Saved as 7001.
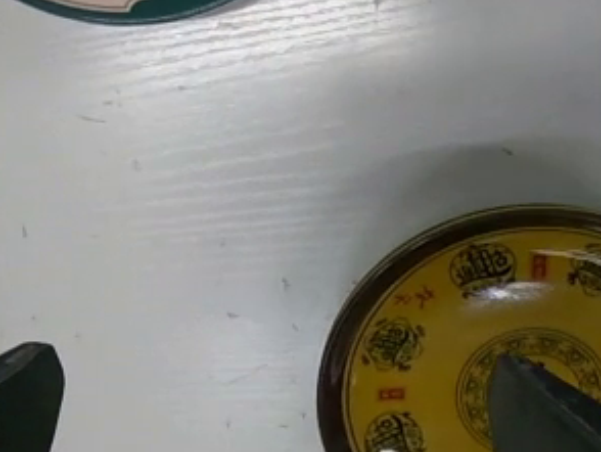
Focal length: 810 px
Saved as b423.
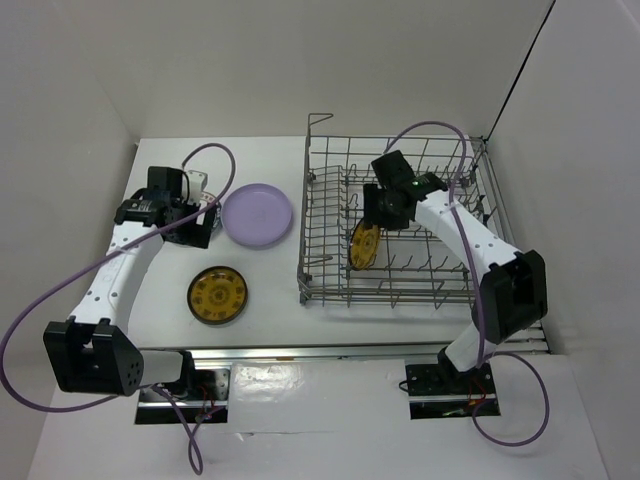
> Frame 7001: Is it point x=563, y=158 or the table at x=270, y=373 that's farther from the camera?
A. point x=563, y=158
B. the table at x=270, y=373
B. the table at x=270, y=373
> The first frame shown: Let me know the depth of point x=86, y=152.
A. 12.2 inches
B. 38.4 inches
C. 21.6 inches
A. 12.2 inches
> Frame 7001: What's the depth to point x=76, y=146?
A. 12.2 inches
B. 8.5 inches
A. 12.2 inches
